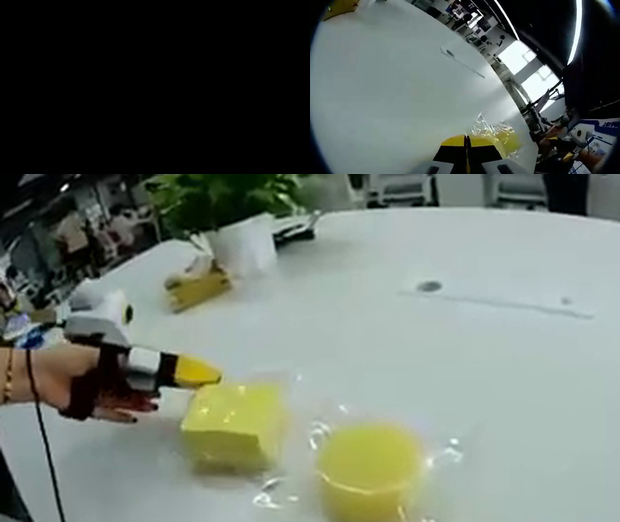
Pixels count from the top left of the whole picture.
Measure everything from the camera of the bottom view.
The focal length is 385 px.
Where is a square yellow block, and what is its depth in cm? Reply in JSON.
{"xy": [235, 422], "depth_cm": 33.3}
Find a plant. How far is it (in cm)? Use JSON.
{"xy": [228, 177], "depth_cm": 66.0}
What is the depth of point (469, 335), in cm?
43.8
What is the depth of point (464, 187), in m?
2.627
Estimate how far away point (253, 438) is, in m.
0.323
